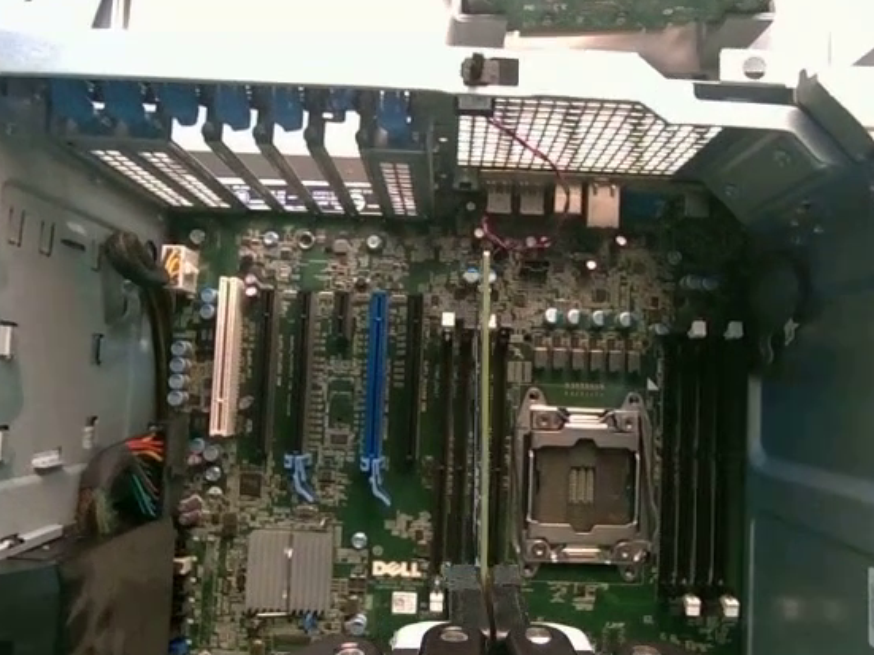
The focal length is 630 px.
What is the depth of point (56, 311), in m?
0.259
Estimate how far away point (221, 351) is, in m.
0.338
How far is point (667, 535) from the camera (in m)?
0.345
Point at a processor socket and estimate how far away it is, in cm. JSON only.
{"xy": [579, 478], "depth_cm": 34.6}
